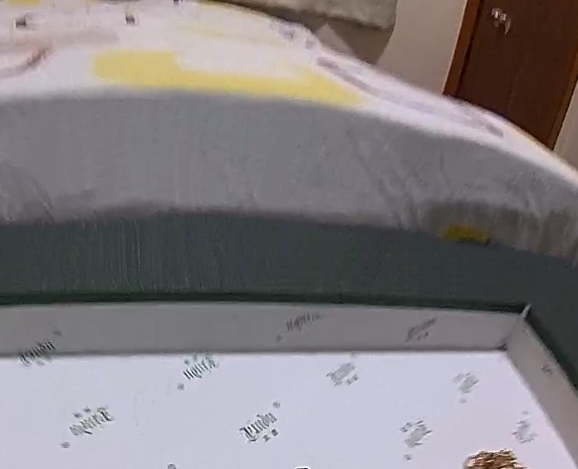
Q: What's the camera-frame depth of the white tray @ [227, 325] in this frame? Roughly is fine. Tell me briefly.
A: 24 cm, roughly.
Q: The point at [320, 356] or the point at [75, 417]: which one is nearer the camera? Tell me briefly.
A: Going with the point at [75, 417].
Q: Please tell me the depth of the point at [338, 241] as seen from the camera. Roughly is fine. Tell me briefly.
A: Roughly 42 cm from the viewpoint.
